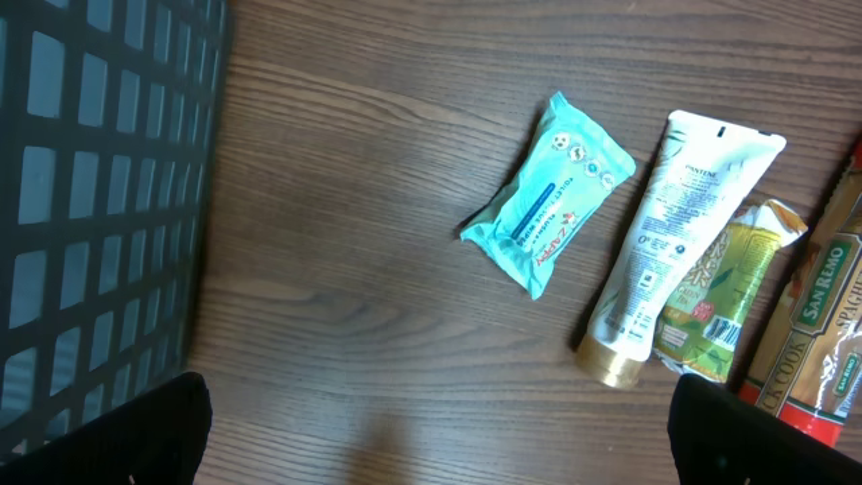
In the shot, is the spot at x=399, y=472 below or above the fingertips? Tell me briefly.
In the shot, the spot at x=399, y=472 is below the fingertips.
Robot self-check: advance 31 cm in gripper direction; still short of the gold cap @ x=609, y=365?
No.
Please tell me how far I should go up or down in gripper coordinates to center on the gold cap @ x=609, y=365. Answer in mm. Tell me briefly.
The gripper should go 147 mm down.
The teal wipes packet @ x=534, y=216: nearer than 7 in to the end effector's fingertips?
No.
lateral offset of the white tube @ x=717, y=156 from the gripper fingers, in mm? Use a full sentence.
Laterally, the white tube @ x=717, y=156 lies away from the gripper tips by 208 mm right.
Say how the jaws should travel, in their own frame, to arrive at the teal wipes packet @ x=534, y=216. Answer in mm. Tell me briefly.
Move 72 mm right, 48 mm down and 218 mm forward.
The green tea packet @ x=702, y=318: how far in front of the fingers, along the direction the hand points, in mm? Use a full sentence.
To be level with the green tea packet @ x=702, y=318, the gripper must still advance 190 mm.
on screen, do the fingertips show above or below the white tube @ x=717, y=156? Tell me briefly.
The fingertips appear below the white tube @ x=717, y=156 in the photo.
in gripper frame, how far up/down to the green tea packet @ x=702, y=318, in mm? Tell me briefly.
Go 116 mm down.
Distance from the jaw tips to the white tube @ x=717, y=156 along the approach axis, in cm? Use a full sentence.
Along where the gripper points, the separation between its tips and the white tube @ x=717, y=156 is 24.2 cm.
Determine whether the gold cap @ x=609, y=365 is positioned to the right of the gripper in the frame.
Yes.
